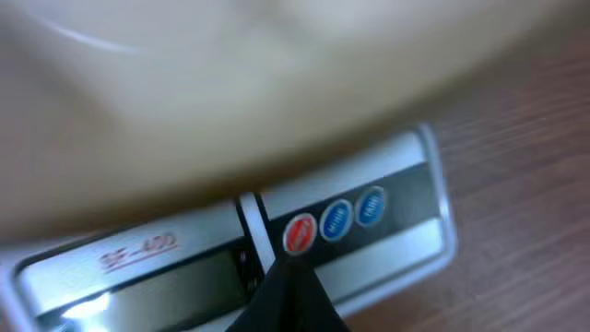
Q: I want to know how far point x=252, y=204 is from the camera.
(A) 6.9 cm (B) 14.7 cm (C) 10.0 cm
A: (C)
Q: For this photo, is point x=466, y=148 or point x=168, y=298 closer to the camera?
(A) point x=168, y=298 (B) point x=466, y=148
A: (A)
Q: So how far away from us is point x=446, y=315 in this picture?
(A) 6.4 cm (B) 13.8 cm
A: (B)
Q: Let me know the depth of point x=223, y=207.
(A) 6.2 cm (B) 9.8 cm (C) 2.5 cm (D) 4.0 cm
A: (B)
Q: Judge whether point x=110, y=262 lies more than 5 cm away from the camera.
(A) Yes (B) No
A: (A)
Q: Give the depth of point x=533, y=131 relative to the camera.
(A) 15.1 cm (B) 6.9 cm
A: (A)
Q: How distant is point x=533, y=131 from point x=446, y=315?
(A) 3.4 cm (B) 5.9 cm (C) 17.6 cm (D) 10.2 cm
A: (D)
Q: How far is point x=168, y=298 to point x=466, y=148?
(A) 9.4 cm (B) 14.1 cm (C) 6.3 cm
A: (B)
